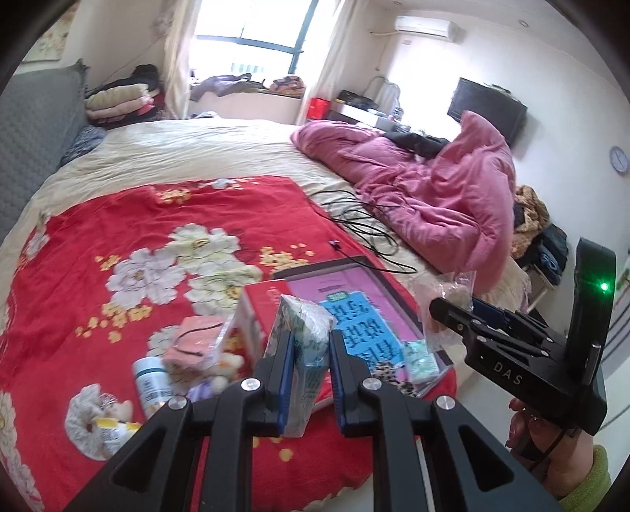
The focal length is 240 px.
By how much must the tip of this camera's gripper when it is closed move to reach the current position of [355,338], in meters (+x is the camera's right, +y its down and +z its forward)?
(0.074, 0.073, 0.269)

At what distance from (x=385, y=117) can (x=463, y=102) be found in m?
1.111

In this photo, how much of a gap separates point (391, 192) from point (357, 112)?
244.0cm

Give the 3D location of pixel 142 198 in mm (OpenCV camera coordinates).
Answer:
(-439, -199, 490)

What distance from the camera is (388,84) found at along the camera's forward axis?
245.5 cm

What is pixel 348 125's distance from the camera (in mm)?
1038

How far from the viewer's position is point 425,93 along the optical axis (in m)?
1.988

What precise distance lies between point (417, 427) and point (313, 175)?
0.955 meters

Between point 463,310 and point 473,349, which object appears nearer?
point 473,349

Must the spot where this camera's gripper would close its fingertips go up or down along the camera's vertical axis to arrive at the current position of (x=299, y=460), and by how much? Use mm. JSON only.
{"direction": "down", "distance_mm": 194}

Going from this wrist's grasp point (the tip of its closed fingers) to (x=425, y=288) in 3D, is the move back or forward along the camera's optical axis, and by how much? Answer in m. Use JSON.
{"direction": "forward", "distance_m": 0.067}

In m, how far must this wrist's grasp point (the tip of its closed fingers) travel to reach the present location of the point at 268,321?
0.166

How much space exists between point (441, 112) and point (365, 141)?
1858 millimetres

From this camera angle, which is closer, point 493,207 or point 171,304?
point 171,304

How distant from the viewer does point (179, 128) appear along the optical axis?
1.085 meters

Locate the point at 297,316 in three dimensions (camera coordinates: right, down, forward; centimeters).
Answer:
(-0.8, 2.2, 12.6)

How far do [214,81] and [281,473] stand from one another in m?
3.102

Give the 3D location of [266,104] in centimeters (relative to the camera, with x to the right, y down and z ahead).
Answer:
(-56.3, -209.8, 239.9)

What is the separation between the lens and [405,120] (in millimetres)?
2324

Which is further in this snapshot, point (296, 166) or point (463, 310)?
point (296, 166)

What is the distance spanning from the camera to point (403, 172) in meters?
0.782

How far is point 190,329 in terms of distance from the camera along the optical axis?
0.306m

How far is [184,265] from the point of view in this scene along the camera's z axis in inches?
16.51

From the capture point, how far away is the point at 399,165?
0.794 m

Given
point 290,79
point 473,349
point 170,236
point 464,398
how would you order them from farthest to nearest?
point 290,79
point 464,398
point 170,236
point 473,349

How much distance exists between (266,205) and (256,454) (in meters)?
0.578

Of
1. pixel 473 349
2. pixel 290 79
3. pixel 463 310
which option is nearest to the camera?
pixel 473 349
